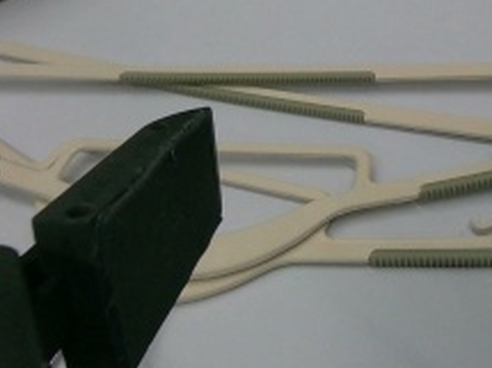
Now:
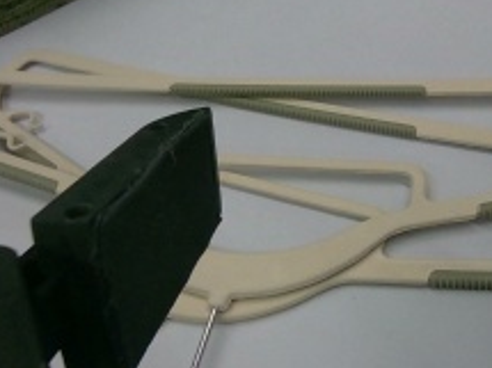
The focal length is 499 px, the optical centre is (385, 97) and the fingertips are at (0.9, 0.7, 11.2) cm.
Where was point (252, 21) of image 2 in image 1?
[208, 10]
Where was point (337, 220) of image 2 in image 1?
[281, 203]
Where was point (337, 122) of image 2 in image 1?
[287, 108]
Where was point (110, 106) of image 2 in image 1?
[59, 95]
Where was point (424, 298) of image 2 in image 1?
[364, 276]
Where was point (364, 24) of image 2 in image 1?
[319, 12]
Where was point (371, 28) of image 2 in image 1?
[326, 16]
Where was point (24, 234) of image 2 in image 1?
out of view
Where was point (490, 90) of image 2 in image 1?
[438, 75]
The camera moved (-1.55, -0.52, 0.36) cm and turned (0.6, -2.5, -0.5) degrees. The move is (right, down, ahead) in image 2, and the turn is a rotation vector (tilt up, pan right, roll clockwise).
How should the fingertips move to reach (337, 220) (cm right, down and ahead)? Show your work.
Same point in image 1: (281, 203)
Lens distortion: small
With the camera's turn undone = (281, 203) rotated by (-0.6, 2.5, 0.5) degrees = (302, 207)
Parallax in x = 302 - 337 = -35 px
Pixels from centre = 302 - 385 = -83 px
Depth = (focal length * move right - pixels from centre * move ahead) / parallax = (499 * (-1.55) - (-83) * 0.36) / (-35) = (-773.45 - (-29.88)) / (-35) = -743.57 / (-35) = 21.2 cm
Right of the camera = (x - centre x) * depth / focal length = (337 - 385) * 21.2 / 499 = -2.0 cm
Down from the camera = (y - centre y) * depth / focal length = (220 - 97) * 21.2 / 499 = 5.2 cm
From the fingertips = (right, down, depth) - fingertips = (-2.0, 5.2, 21.2) - (0.9, 0.7, 11.2) = (-2.9, 4.5, 10.0) cm
Would the fingertips close on that exact spot? no
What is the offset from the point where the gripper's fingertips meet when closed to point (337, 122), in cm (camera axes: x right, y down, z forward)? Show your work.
Same point in image 1: (287, 108)
Lens distortion: small
With the camera's turn undone = (287, 108) rotated by (-0.6, 2.5, 0.5) degrees = (309, 112)
Parallax in x = 309 - 337 = -28 px
Pixels from centre = 309 - 385 = -76 px
Depth = (focal length * move right - pixels from centre * move ahead) / parallax = (499 * (-1.55) - (-76) * 0.36) / (-28) = (-773.45 - (-27.36)) / (-28) = -746.09 / (-28) = 26.6 cm
Right of the camera = (x - centre x) * depth / focal length = (337 - 385) * 26.6 / 499 = -2.6 cm
Down from the camera = (y - centre y) * depth / focal length = (122 - 97) * 26.6 / 499 = 1.3 cm
From the fingertips = (right, down, depth) - fingertips = (-2.6, 1.3, 26.6) - (0.9, 0.7, 11.2) = (-3.5, 0.6, 15.4) cm
Would the fingertips close on that exact spot? no
